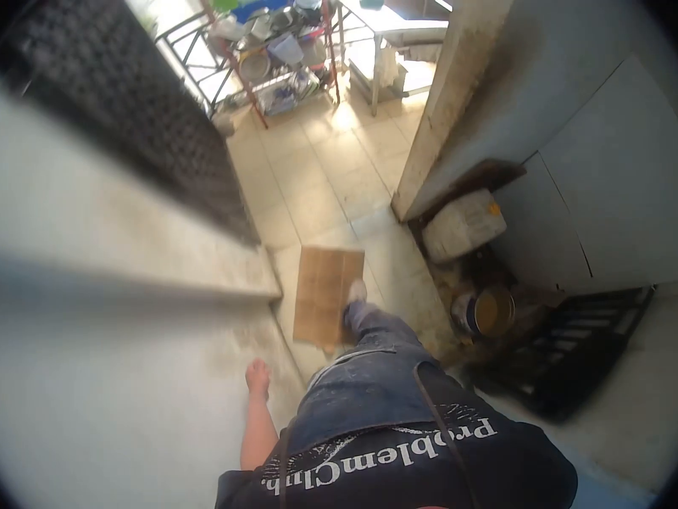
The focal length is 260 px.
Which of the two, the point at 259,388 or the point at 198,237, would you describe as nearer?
the point at 259,388

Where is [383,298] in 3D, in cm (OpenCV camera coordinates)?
(26.7, 26.1, 153.1)

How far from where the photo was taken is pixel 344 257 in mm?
1585

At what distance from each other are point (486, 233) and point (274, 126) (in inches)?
66.07

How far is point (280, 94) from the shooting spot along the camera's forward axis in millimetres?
1765

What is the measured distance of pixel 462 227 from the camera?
3.670 ft

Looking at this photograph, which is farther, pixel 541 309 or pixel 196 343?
pixel 541 309

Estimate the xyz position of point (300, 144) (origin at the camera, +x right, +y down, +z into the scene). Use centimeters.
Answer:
(-29.0, -83.4, 184.2)

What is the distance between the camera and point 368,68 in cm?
142.1

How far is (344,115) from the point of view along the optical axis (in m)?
1.83

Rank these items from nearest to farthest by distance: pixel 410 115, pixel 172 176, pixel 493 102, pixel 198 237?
pixel 493 102, pixel 172 176, pixel 198 237, pixel 410 115

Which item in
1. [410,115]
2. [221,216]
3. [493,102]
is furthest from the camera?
[410,115]

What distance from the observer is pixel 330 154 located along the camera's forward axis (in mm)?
1801

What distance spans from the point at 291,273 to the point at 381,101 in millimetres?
1460

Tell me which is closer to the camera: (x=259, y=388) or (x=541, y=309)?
(x=259, y=388)

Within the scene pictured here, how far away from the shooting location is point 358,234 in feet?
5.28

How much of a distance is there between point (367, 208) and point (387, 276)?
0.45 meters

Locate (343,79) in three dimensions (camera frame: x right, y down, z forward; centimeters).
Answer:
(4.5, -151.0, 187.8)

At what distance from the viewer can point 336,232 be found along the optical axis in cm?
163.2

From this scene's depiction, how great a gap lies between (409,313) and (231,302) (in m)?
1.05

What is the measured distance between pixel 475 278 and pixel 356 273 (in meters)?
1.01

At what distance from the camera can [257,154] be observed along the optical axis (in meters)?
1.83

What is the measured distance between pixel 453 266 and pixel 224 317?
1319mm
